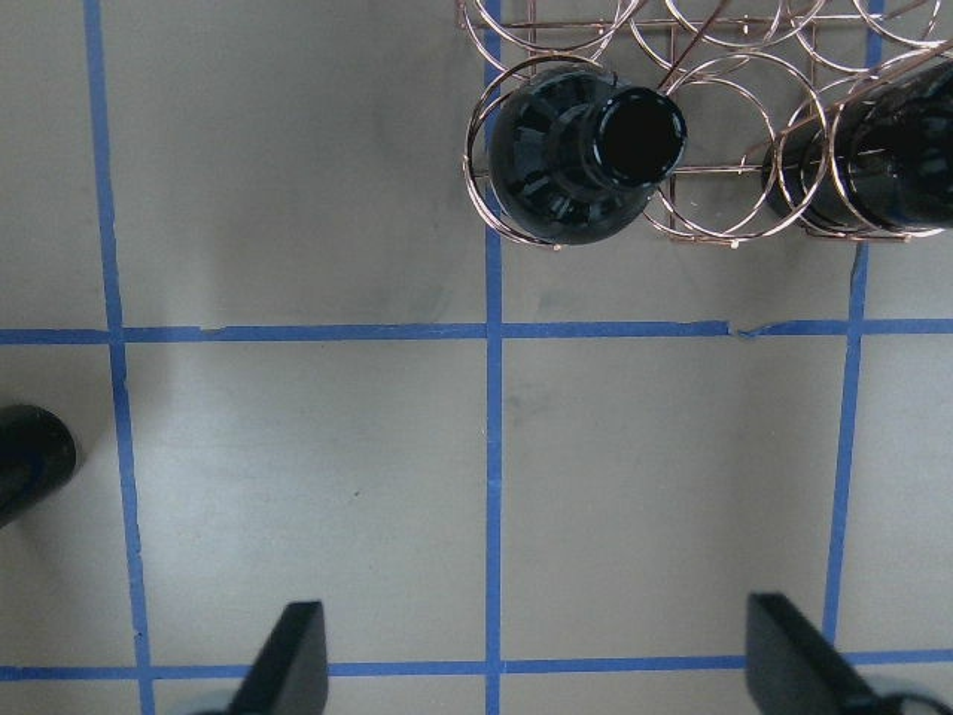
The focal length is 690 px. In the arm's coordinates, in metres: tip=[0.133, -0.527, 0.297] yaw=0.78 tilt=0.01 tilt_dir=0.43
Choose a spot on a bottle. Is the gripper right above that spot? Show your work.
Bottle: at (587, 142)
Spot straight below the gripper: (495, 403)
Offset right in the picture ~ 0.019 m
Offset up in the picture ~ 0.115 m
Picture right, in the arm's axes = (cos(yaw), sin(yaw)) = (cos(0.78), sin(0.78)) = (0.711, 0.703)
Picture up, in the arm's axes = (-sin(yaw), cos(yaw)) = (-0.703, 0.711)
Move = offset right * picture right + offset up * picture up = 0.019 * (0.711, 0.703) + 0.115 * (-0.703, 0.711) = (-0.067, 0.095) m
Goal = tip + move = (0.133, -0.527) + (-0.067, 0.095) = (0.066, -0.432) m
Distance to move = sqrt((-0.067)**2 + 0.095**2) = 0.116 m
Lined up (within 0.02 m)? 0.116 >= 0.02, so no
